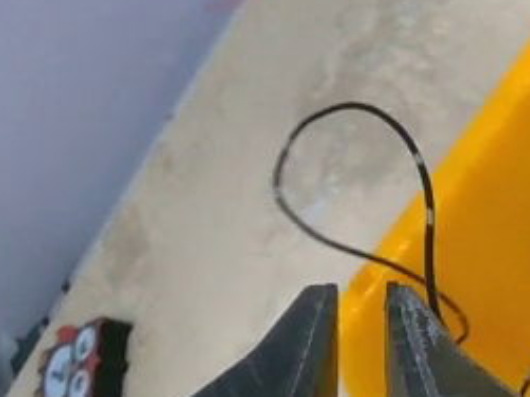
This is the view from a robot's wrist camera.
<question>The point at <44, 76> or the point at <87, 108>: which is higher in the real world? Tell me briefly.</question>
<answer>The one that's higher is the point at <44, 76>.</answer>
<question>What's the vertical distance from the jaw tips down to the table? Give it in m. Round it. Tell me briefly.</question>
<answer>To bring its tips level with the table, the hand must descend 0.12 m.</answer>
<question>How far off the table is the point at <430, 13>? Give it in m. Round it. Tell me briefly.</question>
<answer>Relative to the table, the height of the point at <430, 13> is 0.00 m.</answer>
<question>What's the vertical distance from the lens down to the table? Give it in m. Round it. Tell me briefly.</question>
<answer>The lens's height over the table is 0.22 m.</answer>
